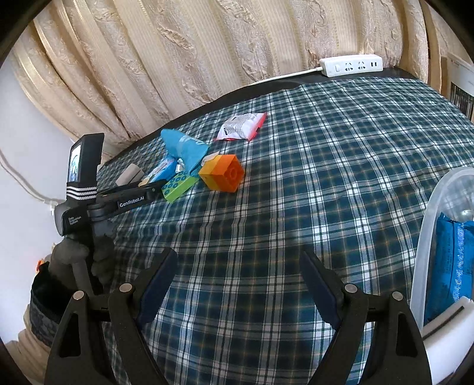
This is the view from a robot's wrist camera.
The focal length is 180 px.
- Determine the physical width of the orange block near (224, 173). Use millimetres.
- Around 53 millimetres, I'd say.
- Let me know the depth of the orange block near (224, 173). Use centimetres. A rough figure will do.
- Roughly 19 centimetres from the viewpoint.
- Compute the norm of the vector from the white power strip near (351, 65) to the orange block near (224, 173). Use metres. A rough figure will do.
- That's roughly 0.42 metres.
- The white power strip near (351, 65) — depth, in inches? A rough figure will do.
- The depth is 11 inches.
